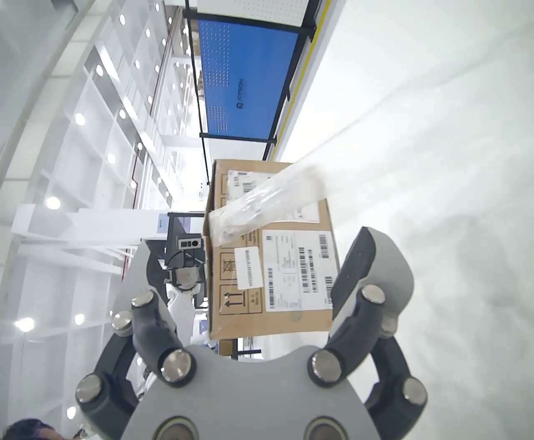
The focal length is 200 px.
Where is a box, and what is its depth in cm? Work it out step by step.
Position in the image: (272, 283)
Edge pixels: (206, 250), (333, 242)
Apparent size = sqrt((333 - 206)**2 + (250 - 242)**2) = 127 px
True size ~ 16.9 cm
Distance from the camera = focal length * true size / apparent size = 200 * 16.9 / 127 = 26.6 cm
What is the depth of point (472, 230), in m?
0.117
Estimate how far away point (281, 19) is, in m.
1.516
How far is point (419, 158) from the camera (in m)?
0.152
